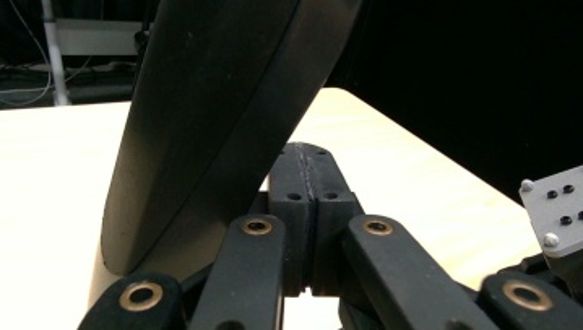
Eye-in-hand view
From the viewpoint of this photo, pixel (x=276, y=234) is 73 millimetres away.
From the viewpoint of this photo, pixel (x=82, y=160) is 352 millimetres away.
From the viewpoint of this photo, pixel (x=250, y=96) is 76 millimetres away.
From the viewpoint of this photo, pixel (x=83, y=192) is 317 millimetres away.
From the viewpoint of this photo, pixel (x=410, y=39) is 1155 millimetres away.
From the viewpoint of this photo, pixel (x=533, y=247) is 412 millimetres away.
